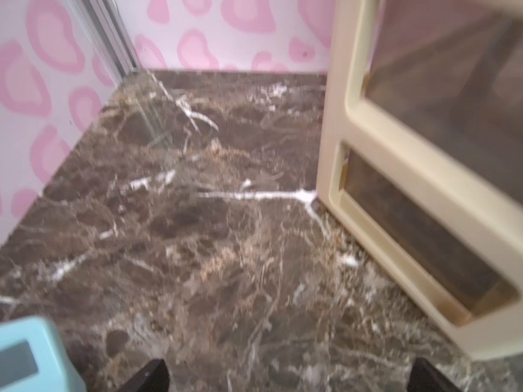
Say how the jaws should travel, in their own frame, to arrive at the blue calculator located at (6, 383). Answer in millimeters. 147 millimeters left, 41 millimeters down, 22 millimeters forward
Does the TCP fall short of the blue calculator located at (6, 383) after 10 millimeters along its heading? Yes
